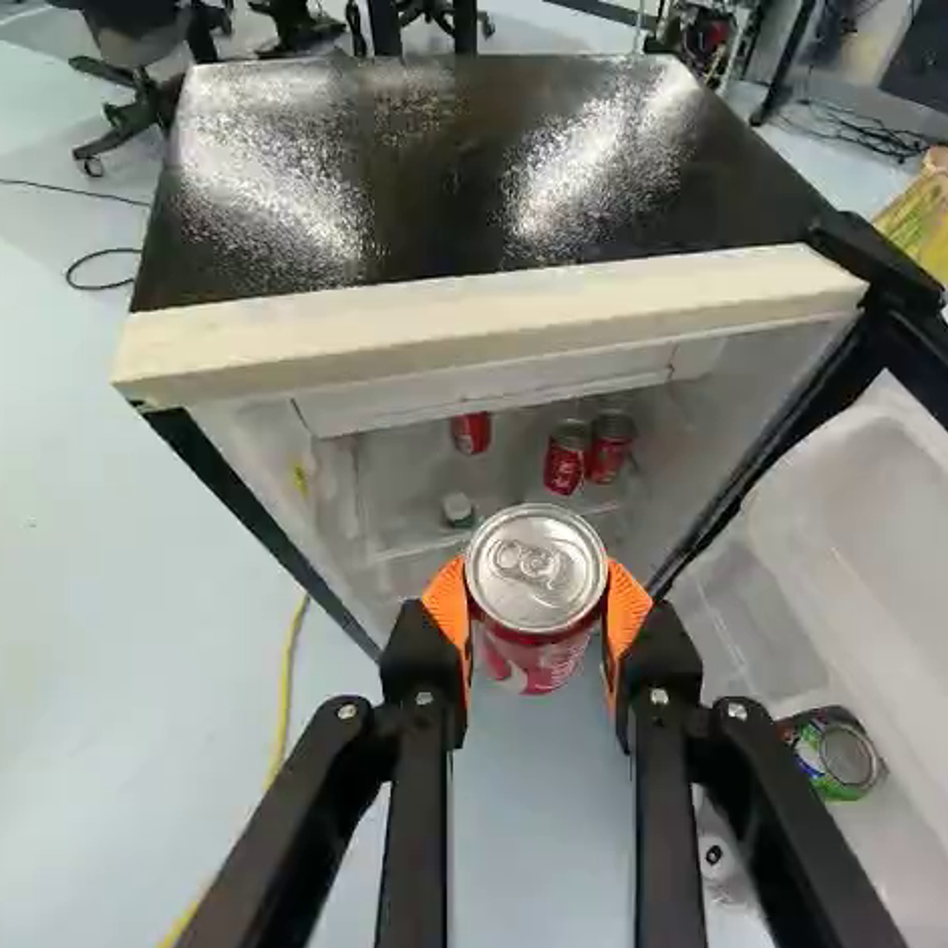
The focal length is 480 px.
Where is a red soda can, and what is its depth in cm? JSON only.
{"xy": [614, 427], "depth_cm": 62.2}
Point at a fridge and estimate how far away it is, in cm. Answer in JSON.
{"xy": [870, 538], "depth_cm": 35.8}
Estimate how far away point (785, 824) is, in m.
0.095
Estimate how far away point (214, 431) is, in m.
0.267
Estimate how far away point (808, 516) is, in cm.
39.3
